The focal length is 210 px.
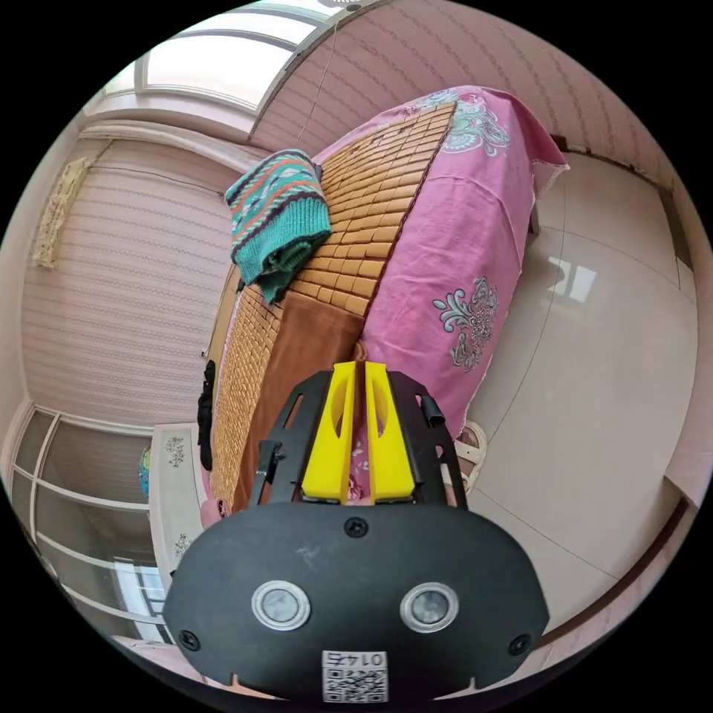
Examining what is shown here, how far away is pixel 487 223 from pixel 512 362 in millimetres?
469

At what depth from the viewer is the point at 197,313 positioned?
1.423 meters

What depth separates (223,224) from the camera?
1261 mm

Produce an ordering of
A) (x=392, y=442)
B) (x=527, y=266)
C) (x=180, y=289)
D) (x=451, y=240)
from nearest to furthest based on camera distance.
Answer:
(x=392, y=442), (x=451, y=240), (x=527, y=266), (x=180, y=289)

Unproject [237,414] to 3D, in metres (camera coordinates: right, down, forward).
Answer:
(-0.391, 0.167, 0.599)

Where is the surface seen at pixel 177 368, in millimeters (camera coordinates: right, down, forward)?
(-1606, 42, 1449)

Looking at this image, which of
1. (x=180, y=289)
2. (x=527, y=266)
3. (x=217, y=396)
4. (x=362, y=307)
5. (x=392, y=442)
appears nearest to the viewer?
(x=392, y=442)

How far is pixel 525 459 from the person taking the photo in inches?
16.66

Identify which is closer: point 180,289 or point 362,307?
point 362,307

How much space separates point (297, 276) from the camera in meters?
0.375

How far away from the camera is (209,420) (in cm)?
104.7

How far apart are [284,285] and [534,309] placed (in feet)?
2.158

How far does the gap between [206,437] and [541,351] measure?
166.3 cm

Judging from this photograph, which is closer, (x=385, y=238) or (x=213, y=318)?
(x=385, y=238)

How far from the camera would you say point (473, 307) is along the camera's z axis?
0.193 m

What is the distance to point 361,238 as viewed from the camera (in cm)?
24.7

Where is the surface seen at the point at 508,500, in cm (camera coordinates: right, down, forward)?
(43.6, 39.7, 42.6)

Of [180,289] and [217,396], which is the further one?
[180,289]

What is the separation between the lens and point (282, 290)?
0.401 metres

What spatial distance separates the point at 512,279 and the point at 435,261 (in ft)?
0.593

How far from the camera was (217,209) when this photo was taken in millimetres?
1172

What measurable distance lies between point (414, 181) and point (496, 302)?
18.9cm

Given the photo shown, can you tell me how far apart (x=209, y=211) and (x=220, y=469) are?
1.822 m
